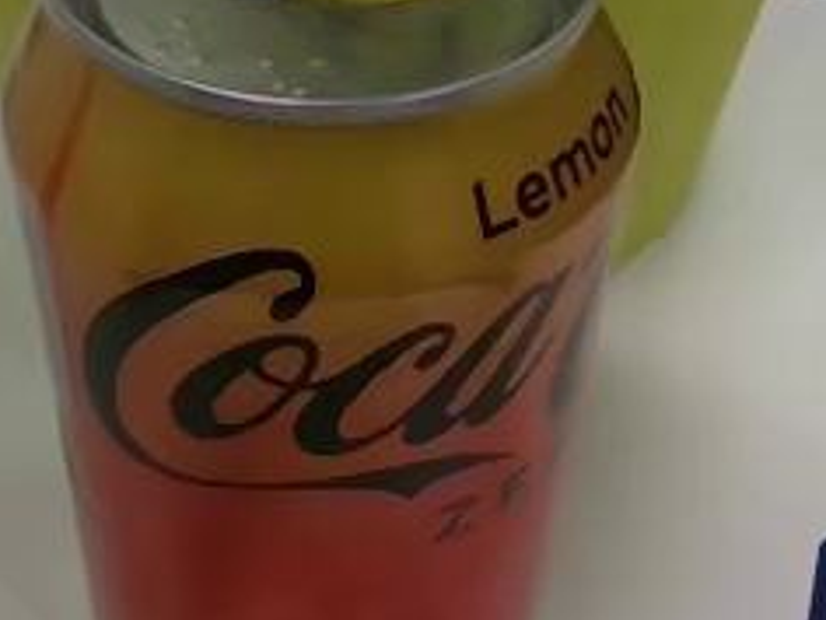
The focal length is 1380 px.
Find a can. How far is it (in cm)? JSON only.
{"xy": [320, 201], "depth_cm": 11.4}
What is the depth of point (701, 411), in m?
0.239
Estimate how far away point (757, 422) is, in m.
0.237
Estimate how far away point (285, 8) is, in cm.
12.2
